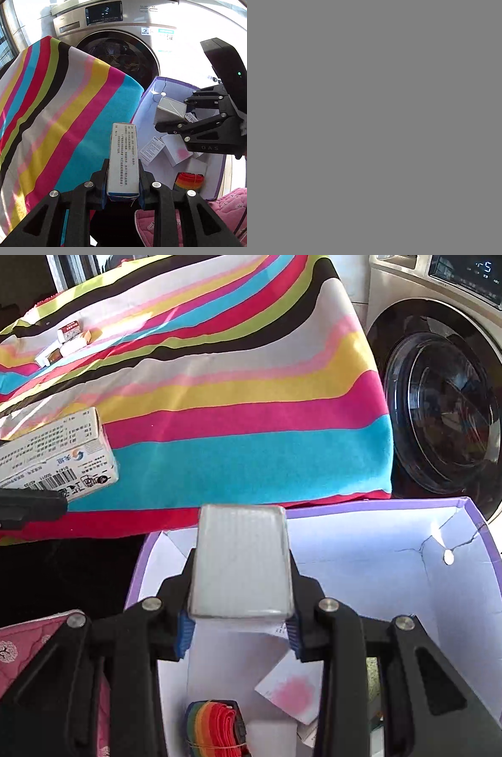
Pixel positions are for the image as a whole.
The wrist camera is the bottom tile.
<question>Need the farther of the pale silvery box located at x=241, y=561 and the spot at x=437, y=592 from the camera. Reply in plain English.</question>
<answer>Of the pale silvery box located at x=241, y=561 and the spot at x=437, y=592, the more distant from the viewpoint is the spot at x=437, y=592.</answer>
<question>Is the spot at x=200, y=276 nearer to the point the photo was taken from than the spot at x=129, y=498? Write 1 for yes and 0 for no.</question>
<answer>0</answer>
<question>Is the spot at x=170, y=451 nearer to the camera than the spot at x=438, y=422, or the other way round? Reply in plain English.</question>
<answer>Looking at the spot at x=438, y=422 and the spot at x=170, y=451, what sits nearer the lens is the spot at x=170, y=451.</answer>
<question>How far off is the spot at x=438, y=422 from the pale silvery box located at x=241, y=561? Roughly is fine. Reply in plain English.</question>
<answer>Straight-line distance, the pale silvery box located at x=241, y=561 to the spot at x=438, y=422: 65 centimeters.</answer>
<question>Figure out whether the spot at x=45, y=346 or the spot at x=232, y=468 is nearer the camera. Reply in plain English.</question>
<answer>Of the spot at x=45, y=346 and the spot at x=232, y=468, the one nearer the lens is the spot at x=232, y=468.</answer>
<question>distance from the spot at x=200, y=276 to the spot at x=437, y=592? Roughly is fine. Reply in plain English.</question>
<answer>The estimated distance from the spot at x=437, y=592 to the spot at x=200, y=276 is 79 centimeters.</answer>
